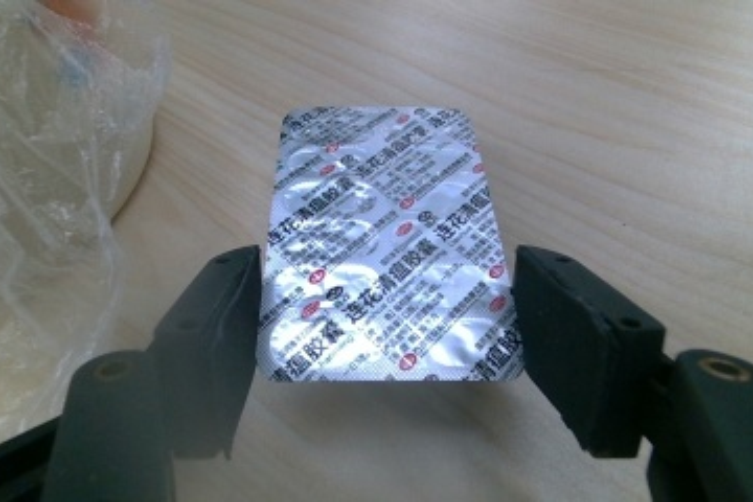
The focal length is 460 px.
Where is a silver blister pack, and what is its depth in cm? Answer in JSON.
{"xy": [388, 308], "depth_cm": 8.5}
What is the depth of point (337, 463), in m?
0.116
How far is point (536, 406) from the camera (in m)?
0.118
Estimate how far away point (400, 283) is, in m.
0.088
